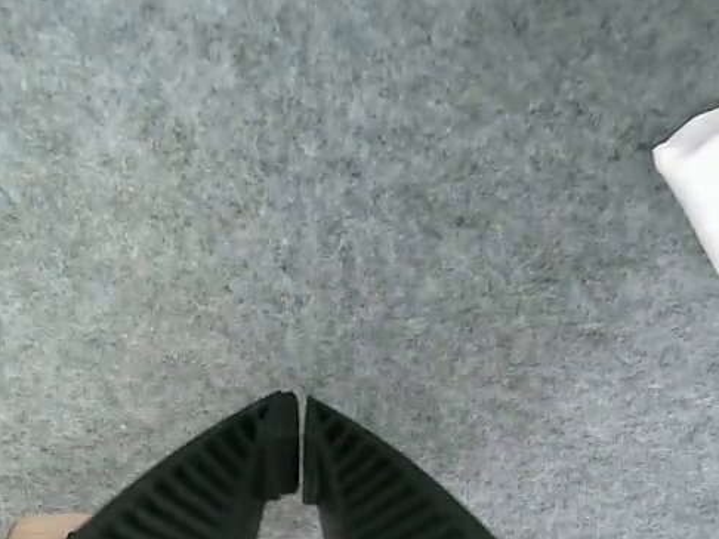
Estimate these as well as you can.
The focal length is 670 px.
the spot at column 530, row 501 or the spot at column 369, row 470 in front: the spot at column 369, row 470
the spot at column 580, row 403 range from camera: 22.8 centimetres
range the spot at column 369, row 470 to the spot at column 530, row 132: 11.9 centimetres
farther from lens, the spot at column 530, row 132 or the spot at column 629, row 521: the spot at column 629, row 521
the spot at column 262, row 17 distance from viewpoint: 18.2 centimetres
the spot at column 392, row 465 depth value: 11.1 centimetres
